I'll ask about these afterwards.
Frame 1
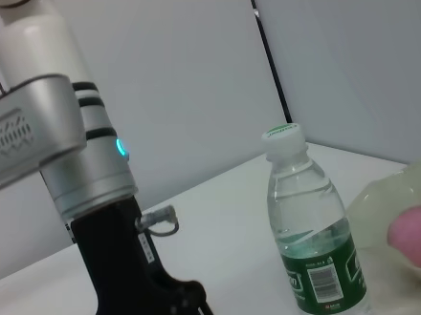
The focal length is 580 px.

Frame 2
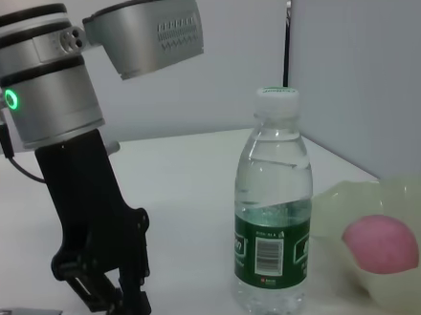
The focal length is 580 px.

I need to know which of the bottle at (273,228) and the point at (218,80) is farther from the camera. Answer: the point at (218,80)
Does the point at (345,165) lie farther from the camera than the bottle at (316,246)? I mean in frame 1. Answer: yep
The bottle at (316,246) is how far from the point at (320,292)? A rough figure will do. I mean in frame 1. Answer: 0.04 m
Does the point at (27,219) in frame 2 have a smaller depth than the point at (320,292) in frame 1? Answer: nope
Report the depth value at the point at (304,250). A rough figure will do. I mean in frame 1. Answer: 0.44 m
